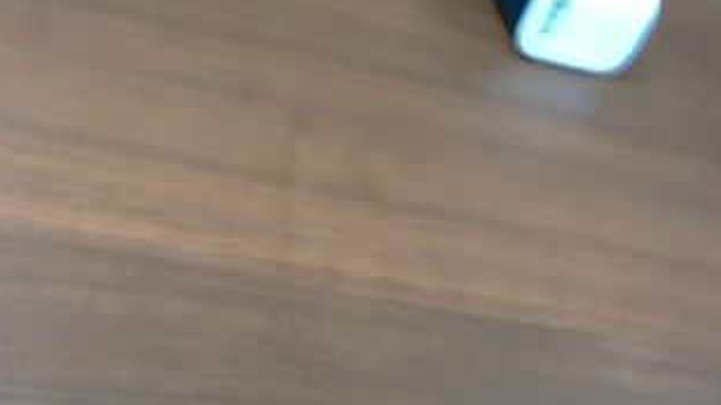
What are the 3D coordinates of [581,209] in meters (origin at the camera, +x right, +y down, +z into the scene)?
(0.116, 0.004, 0.406)

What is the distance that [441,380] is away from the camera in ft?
0.977

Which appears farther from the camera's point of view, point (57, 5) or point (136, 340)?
point (57, 5)

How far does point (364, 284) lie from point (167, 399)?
0.318ft

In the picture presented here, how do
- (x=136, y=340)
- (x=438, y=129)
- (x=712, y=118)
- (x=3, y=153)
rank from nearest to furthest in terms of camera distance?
(x=136, y=340), (x=3, y=153), (x=438, y=129), (x=712, y=118)

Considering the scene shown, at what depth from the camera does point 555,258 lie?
1.219ft

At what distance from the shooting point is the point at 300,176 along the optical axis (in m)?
0.342

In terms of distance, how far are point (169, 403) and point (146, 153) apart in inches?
4.44

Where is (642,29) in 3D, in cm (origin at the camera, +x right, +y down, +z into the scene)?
(17.8, -11.0, 48.6)

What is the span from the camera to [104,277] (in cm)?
27.0

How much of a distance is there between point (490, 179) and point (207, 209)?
0.155 meters

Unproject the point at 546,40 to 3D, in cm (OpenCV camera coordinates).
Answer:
(11.6, -10.1, 47.8)

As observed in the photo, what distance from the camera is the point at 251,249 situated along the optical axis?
304mm

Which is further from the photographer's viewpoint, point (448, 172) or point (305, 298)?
point (448, 172)

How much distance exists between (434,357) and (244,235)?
90 millimetres

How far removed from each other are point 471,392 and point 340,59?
0.197m

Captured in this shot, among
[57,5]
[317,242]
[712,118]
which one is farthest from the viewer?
[712,118]

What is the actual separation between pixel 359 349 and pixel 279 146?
4.21 inches

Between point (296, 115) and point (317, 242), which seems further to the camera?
point (296, 115)

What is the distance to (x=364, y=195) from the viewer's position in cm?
34.9

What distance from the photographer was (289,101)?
37.3cm

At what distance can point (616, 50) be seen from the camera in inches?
19.50

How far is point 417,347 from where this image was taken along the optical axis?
30.4 cm
